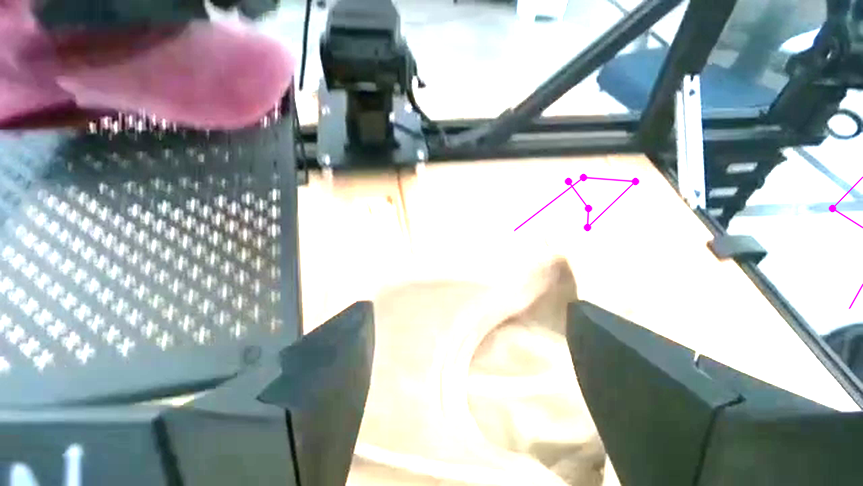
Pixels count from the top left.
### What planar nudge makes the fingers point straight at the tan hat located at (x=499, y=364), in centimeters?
Right 3.9 cm; down 14.6 cm

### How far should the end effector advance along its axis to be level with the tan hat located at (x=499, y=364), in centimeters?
18.9 cm

